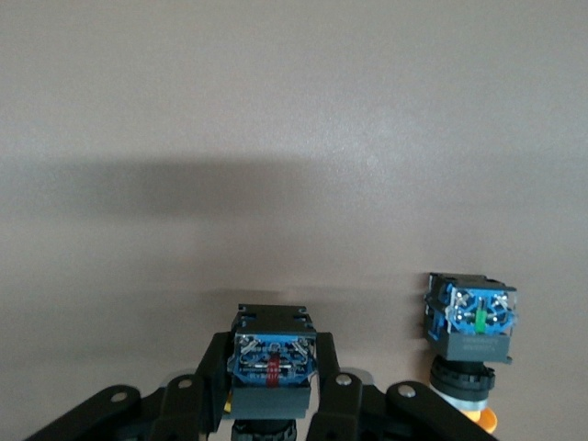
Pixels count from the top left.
Input: Please tell me the depth of the red-capped button seen at (273, 360) as seen from the camera.
Output: Relative to the camera, the red-capped button seen at (273, 360) sits at a depth of 0.141m.
Input: What's the depth to the spot at pixel (226, 102)?
Output: The spot at pixel (226, 102) has a depth from the camera of 0.176m.
Input: Estimate the distance between the camera and the spot at pixel (296, 92).
Output: The range from the camera to the spot at pixel (296, 92) is 0.177m.
Input: Estimate how far from the lens the spot at pixel (333, 299) is.
Output: The distance between the lens and the spot at pixel (333, 299) is 0.194m.
